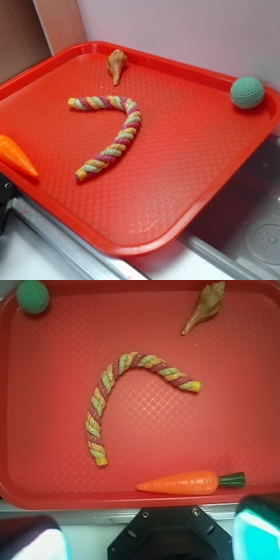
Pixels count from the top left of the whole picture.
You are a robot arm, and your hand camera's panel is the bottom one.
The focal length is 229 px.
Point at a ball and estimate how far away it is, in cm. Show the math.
Location: (32, 295)
Opposite edges: (16, 297), (49, 297)
Size in the image = 49 − 16 = 33 px
Actual size ≈ 4.2 cm
Distance from the camera = focal length × actual size ÷ size in the image = 229 × 4.2 ÷ 33 = 29.1 cm
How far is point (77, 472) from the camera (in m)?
0.286
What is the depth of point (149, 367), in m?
0.283
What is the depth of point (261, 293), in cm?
30.2
